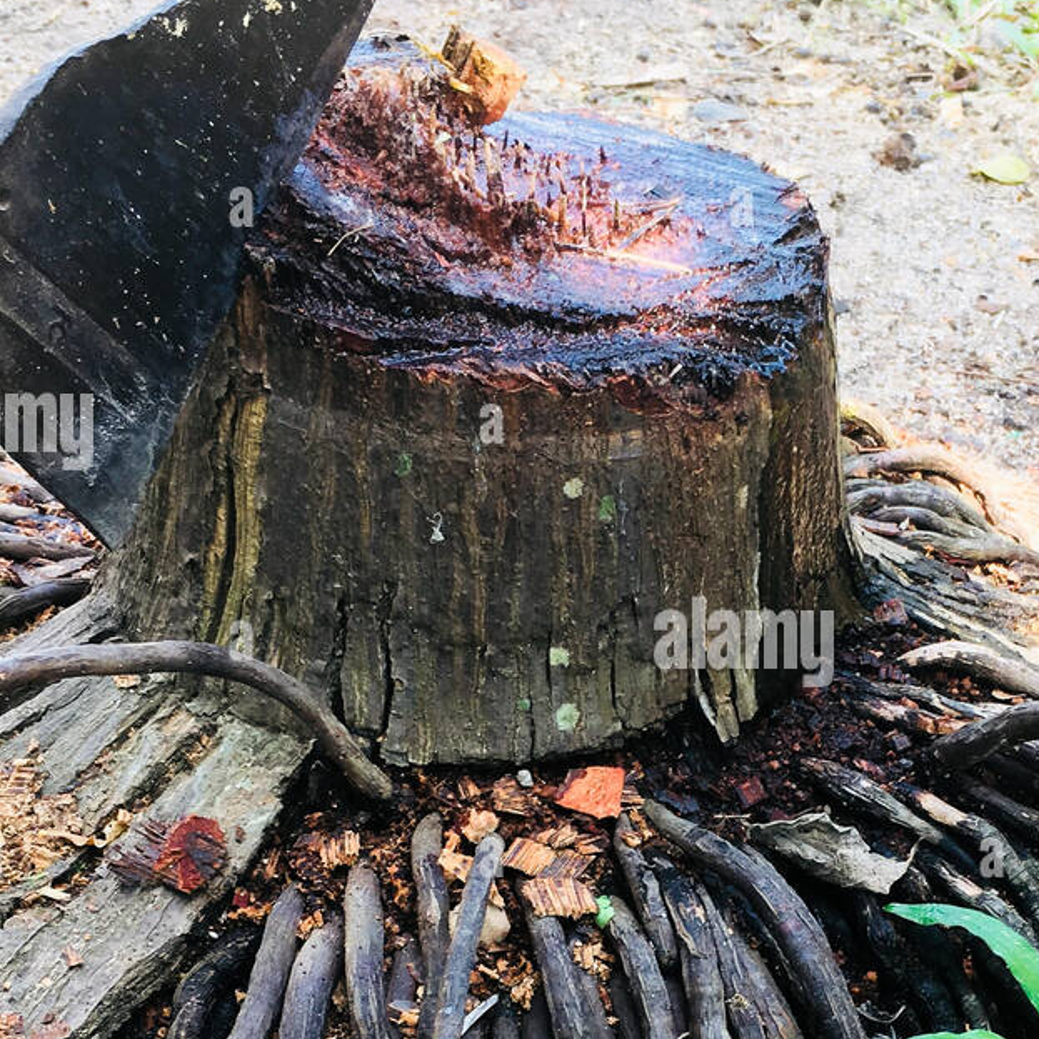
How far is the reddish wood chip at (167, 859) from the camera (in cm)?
87.6
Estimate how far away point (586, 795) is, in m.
0.913
